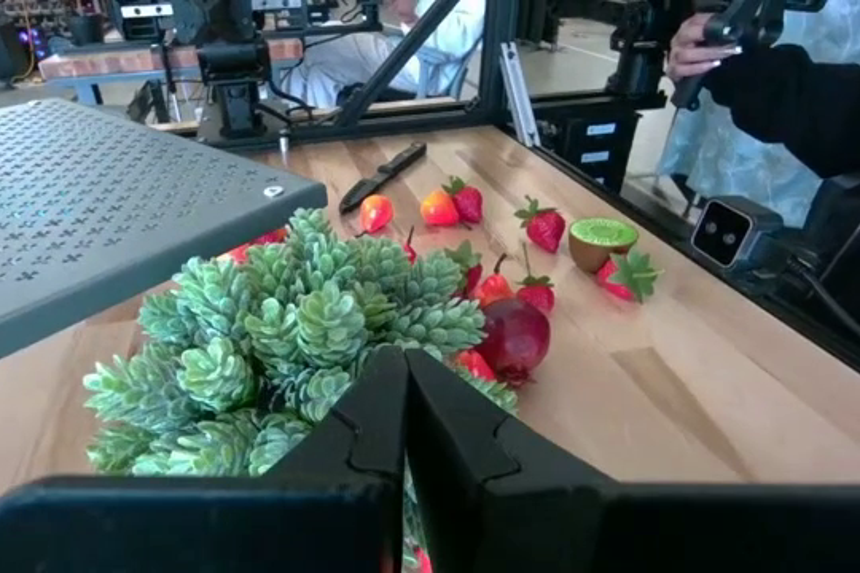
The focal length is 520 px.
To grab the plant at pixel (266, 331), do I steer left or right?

left

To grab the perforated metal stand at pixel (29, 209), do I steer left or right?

left

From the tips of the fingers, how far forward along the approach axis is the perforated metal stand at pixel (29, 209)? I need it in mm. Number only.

146

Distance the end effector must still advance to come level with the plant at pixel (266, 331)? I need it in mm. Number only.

55

